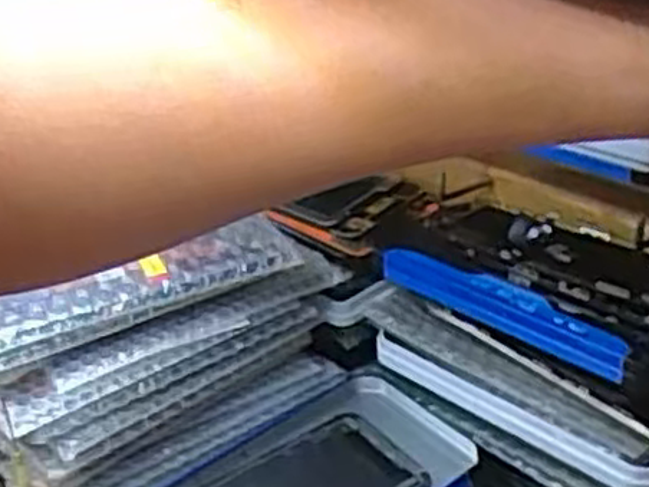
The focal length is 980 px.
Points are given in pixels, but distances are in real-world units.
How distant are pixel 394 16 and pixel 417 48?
0.040ft

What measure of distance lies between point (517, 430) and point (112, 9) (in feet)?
1.07

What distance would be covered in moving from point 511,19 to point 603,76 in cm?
2.8

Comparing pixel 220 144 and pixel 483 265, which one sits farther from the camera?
pixel 483 265

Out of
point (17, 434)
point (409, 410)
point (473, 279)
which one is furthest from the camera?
point (409, 410)

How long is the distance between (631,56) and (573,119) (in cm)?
2.2

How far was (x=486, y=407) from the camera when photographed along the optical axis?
51.2cm

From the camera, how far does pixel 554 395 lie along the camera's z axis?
486 millimetres

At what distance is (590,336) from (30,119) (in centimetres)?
29.8

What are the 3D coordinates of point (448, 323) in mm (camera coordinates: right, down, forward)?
(65, 42, 526)

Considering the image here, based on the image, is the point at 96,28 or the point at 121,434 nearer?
the point at 96,28

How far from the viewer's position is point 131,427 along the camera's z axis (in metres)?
0.48

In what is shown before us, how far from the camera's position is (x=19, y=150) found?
236 millimetres

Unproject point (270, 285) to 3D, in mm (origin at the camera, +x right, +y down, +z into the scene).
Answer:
(-29, 22, 520)

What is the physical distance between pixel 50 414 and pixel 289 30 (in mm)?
271

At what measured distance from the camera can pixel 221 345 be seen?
51.1 cm

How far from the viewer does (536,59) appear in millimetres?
259

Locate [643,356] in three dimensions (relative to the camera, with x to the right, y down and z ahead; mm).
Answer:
(136, 49, 435)

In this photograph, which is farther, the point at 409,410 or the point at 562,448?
the point at 409,410

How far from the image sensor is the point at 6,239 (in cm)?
24.8

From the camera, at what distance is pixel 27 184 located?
242 millimetres

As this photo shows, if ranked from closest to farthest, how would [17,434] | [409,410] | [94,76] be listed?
[94,76] → [17,434] → [409,410]

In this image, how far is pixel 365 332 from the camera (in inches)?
22.60
